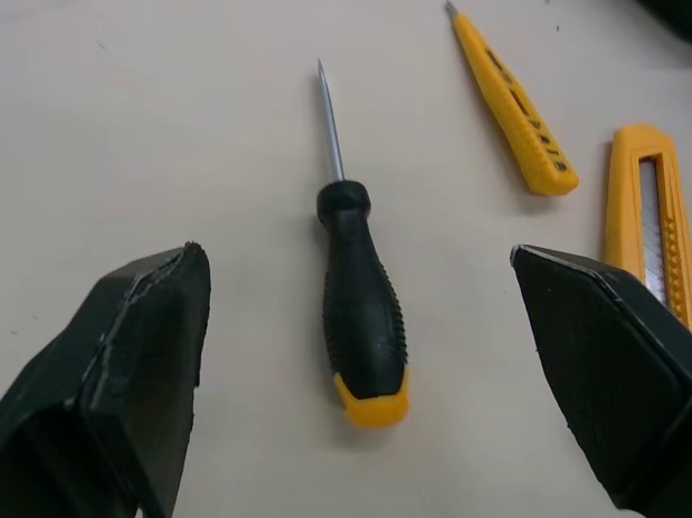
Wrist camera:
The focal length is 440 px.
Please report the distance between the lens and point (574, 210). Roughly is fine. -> approximately 0.17 m
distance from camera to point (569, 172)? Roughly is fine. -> approximately 0.17 m
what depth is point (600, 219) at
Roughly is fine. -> approximately 0.17 m
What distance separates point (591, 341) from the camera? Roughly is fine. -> approximately 0.07 m
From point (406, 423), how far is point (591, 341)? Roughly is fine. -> approximately 0.07 m
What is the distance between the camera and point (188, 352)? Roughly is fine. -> approximately 0.08 m
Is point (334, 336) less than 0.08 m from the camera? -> no
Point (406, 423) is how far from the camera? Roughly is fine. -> approximately 0.12 m
